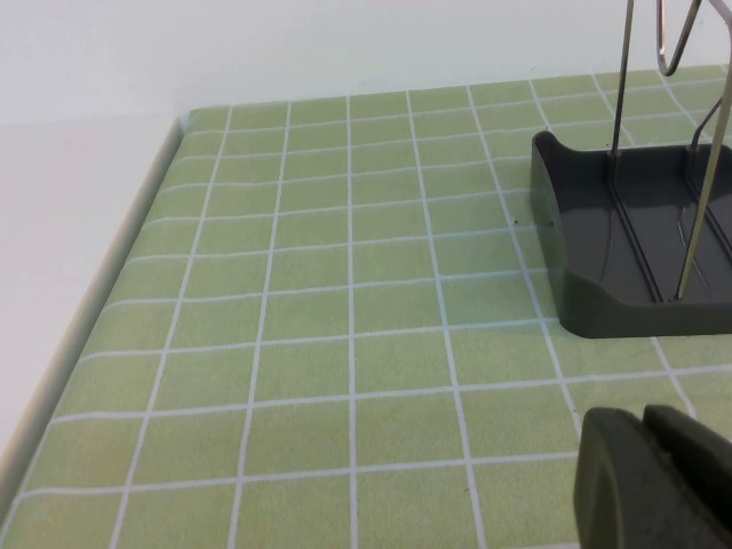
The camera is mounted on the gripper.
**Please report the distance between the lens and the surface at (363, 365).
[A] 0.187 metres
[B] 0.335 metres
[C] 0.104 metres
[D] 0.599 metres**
B

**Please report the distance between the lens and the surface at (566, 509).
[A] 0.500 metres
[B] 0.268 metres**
B

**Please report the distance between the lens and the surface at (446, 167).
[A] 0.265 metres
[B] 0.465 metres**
B

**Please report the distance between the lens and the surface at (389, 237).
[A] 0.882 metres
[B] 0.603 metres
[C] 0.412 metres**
C

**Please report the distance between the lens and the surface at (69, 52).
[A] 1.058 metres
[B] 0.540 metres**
B

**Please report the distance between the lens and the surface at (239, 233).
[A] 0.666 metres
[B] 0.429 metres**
B

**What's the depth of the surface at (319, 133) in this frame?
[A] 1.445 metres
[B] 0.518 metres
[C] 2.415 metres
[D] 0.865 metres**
B

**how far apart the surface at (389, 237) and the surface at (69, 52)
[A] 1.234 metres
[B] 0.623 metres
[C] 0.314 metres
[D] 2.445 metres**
C

